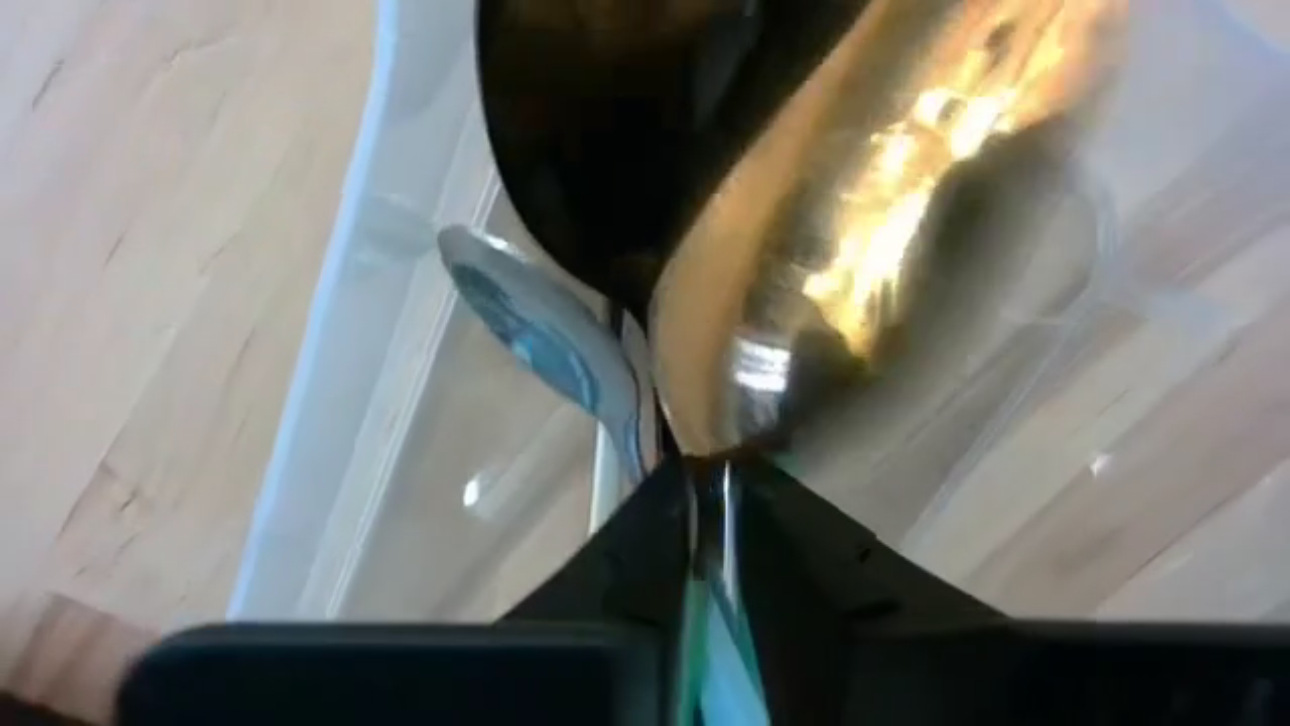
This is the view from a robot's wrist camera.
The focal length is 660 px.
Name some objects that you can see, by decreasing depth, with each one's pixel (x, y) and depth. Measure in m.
- clear plastic container: [1111, 440]; 0.151 m
- small silver spoon: [529, 311]; 0.119 m

